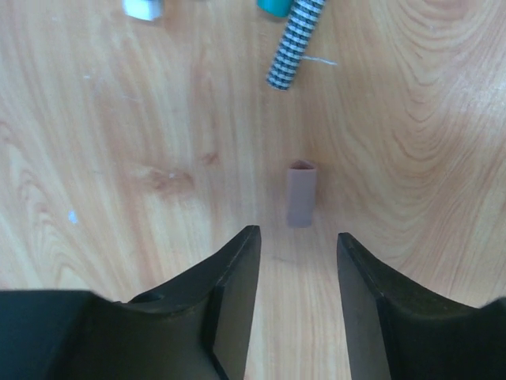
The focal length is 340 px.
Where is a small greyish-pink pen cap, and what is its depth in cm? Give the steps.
Pixel: (303, 194)
Edges: (301, 227), (302, 161)
Size in the image = sqrt((302 - 301)^2 + (227 - 161)^2) = 66 px
Physical size: about 3.2 cm
Distance = focal length * physical size / size in the image = 340 * 3.2 / 66 = 16.5 cm
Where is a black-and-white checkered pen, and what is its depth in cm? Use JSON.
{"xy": [292, 43], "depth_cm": 12.3}
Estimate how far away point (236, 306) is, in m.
0.09
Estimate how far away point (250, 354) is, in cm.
23.0
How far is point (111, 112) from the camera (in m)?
0.17
